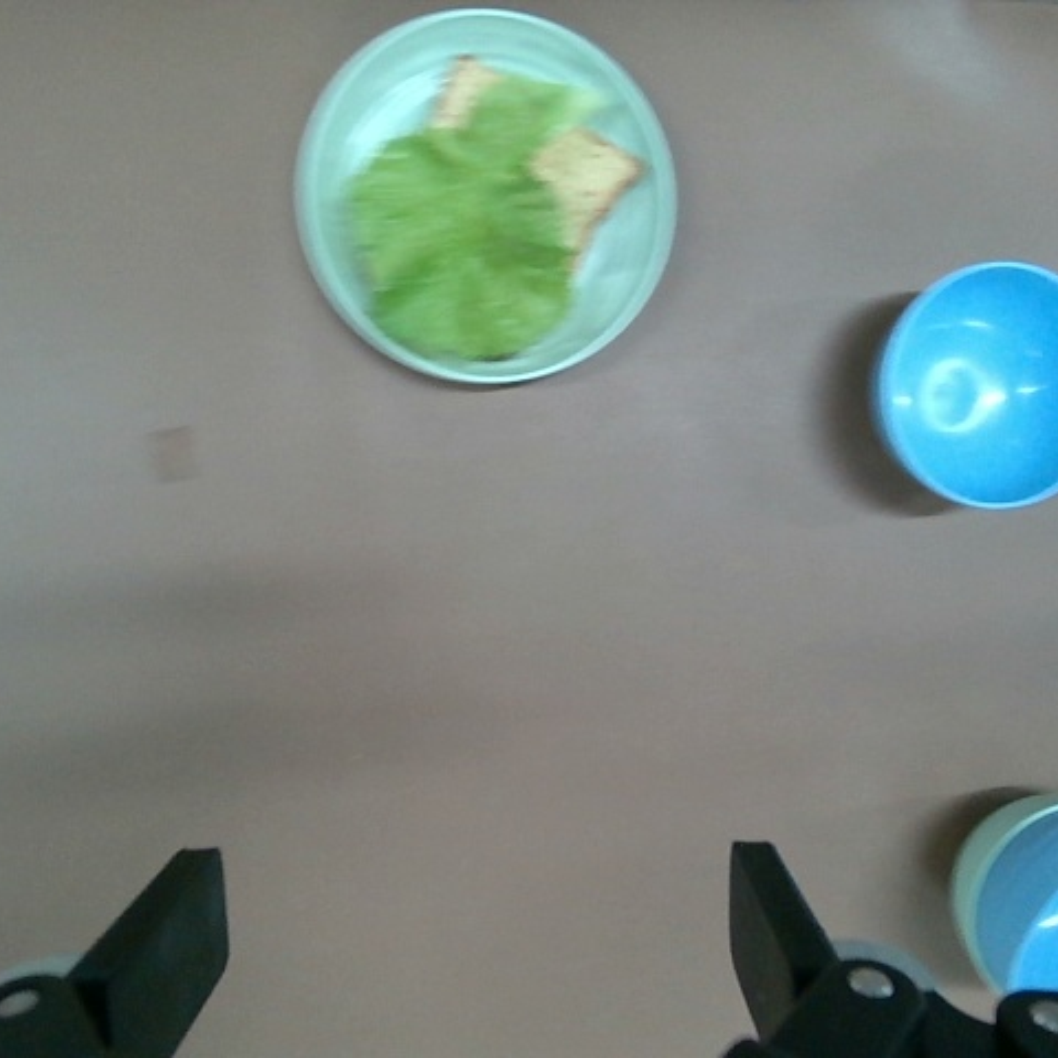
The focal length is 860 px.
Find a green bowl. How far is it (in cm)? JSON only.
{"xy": [380, 98], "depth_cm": 45.7}
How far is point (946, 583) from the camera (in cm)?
52.4
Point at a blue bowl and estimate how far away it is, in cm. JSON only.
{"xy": [997, 391], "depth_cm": 50.1}
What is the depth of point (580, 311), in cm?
47.8
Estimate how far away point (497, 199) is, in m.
0.45
